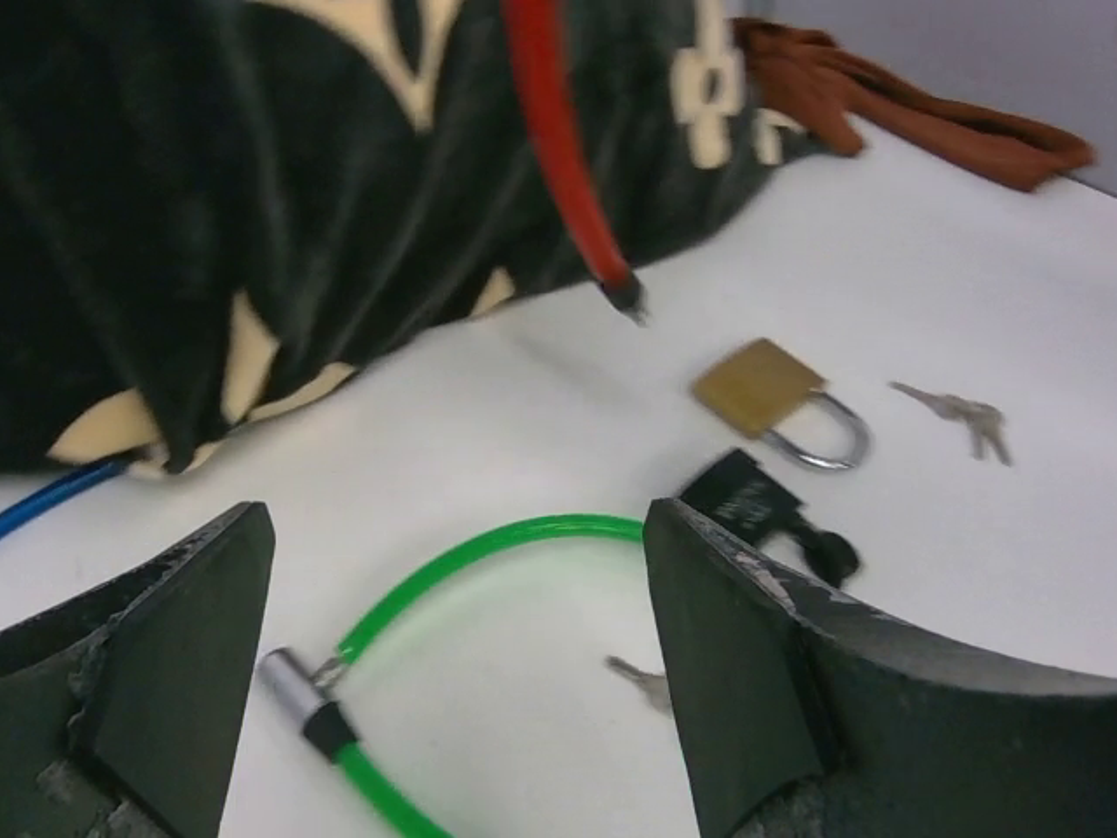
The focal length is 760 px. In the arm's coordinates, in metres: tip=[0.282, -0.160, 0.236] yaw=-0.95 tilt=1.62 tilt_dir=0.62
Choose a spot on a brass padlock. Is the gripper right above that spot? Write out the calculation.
Brass padlock: pixel (758, 384)
Going straight down, the gripper lands at: (500, 827)
Gap right in the picture ≈ 0.166 m
Gap up in the picture ≈ 0.238 m
Picture right, in the arm's axes = (cos(yaw), sin(yaw)) = (cos(-0.95), sin(-0.95)) = (0.582, -0.813)
Picture up, in the arm's axes = (-sin(yaw), cos(yaw)) = (0.813, 0.582)
Move = gap right × picture right + gap up × picture up = 0.166 × (0.582, -0.813) + 0.238 × (0.813, 0.582) = (0.290, 0.004) m
Target = tip + move = (0.282, -0.160) + (0.290, 0.004) = (0.572, -0.156) m
Distance to move = √(0.290² + 0.004²) = 0.290 m
Lined up (within 0.02 m)? 0.290 ≥ 0.02, so no
